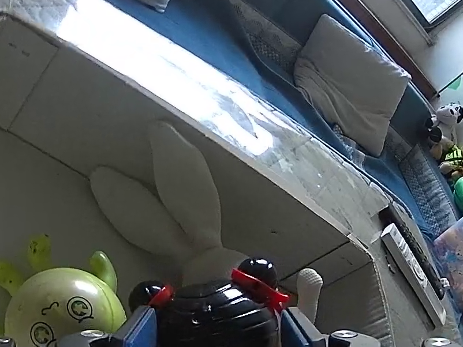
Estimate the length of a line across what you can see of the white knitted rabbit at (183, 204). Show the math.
Actual size ≈ 5.3 cm
Edge pixels: (134, 245), (213, 181)
Size in the image = sqrt((213 - 134)^2 + (245 - 181)^2) = 102 px
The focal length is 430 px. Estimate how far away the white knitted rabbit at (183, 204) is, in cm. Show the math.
Distance = focal length * actual size / size in the image = 430 * 5.3 / 102 = 22.3 cm
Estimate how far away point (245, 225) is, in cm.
26.1
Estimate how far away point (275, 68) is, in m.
1.701
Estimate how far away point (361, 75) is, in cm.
177.8
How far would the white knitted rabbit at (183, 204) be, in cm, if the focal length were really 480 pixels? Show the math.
Distance = focal length * actual size / size in the image = 480 * 5.3 / 102 = 24.9 cm
